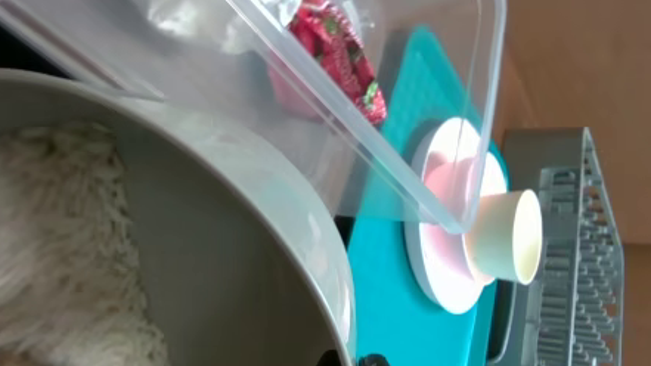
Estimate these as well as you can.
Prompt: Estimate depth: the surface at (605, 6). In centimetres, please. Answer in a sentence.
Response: In this image, the depth of the surface at (605, 6) is roughly 58.7 centimetres.

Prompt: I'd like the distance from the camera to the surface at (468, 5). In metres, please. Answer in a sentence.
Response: The surface at (468, 5) has a depth from the camera of 0.324 metres.

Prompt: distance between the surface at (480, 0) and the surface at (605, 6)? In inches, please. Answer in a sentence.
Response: The actual distance between the surface at (480, 0) and the surface at (605, 6) is close to 14.9 inches.

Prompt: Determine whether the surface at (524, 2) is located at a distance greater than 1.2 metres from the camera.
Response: no

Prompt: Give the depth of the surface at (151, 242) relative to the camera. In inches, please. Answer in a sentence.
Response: The surface at (151, 242) lies at roughly 5.6 inches from the camera.

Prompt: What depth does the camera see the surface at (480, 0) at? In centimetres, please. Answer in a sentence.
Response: The estimated depth of the surface at (480, 0) from the camera is 31.8 centimetres.

